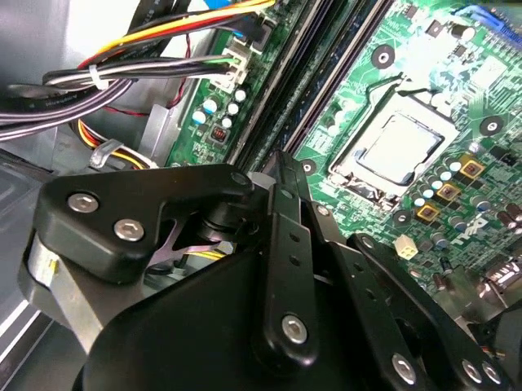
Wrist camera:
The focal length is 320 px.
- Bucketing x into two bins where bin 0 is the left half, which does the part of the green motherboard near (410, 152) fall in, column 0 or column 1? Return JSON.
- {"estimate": "column 1"}
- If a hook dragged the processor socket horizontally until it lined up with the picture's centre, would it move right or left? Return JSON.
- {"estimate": "left"}
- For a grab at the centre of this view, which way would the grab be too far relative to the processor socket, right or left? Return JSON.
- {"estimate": "left"}
